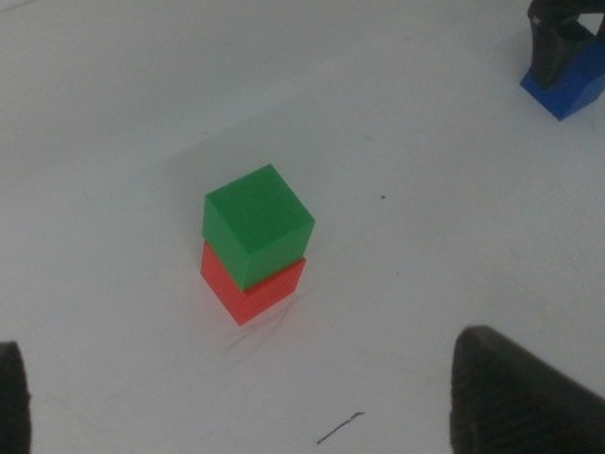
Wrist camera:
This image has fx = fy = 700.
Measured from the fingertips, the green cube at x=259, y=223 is 0.299 m away.
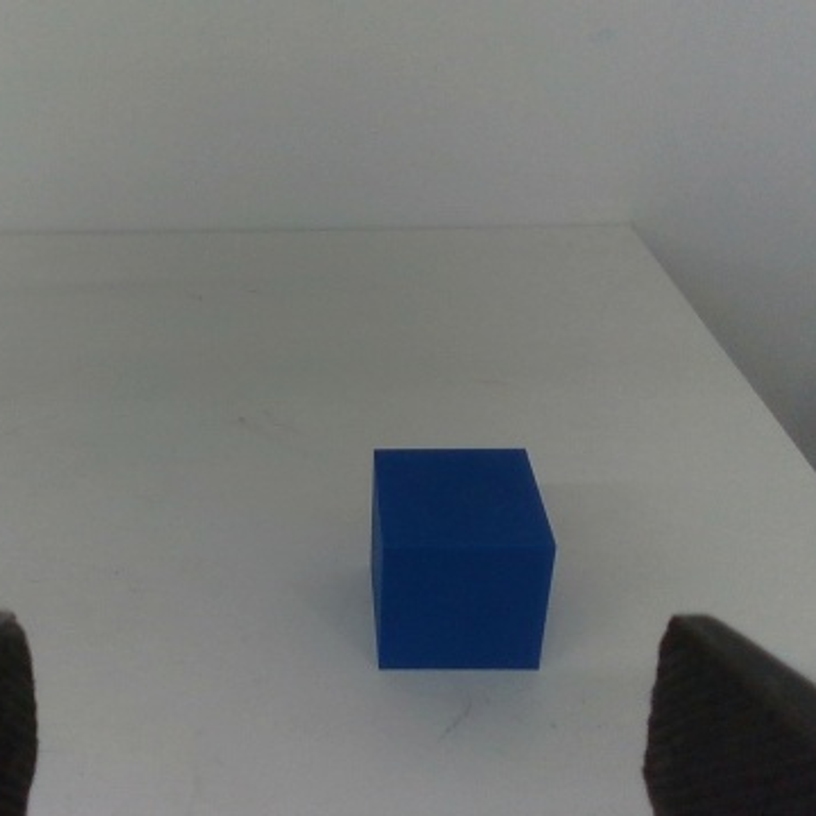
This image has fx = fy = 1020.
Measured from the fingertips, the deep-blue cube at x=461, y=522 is 0.190 m away.
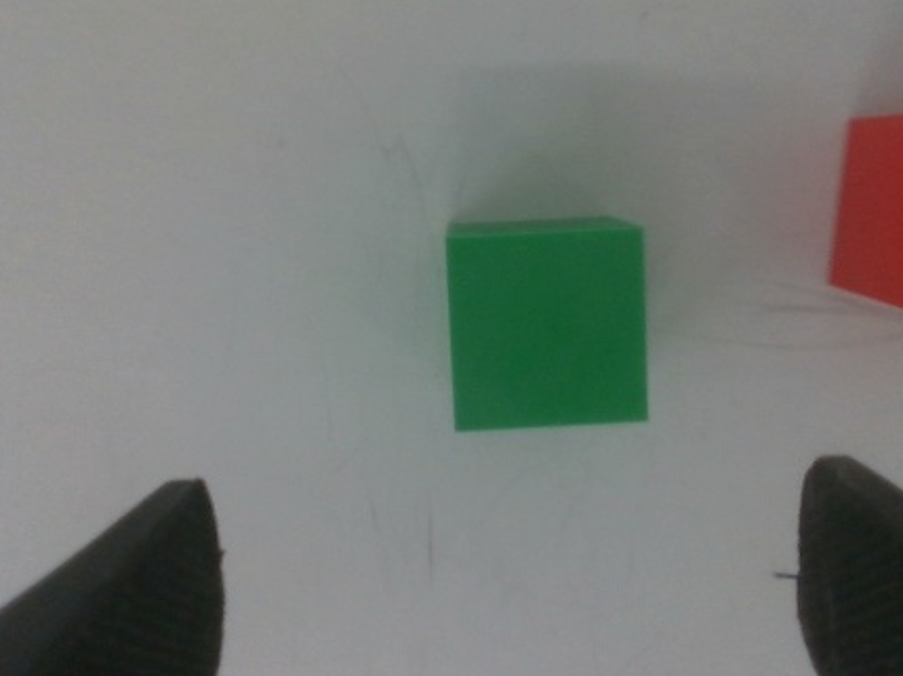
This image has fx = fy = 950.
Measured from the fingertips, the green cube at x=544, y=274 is 0.116 m away.
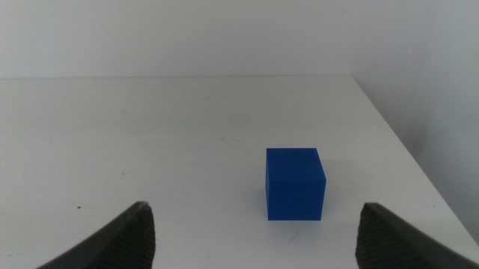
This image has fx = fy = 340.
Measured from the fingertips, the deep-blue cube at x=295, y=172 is 0.189 m away.
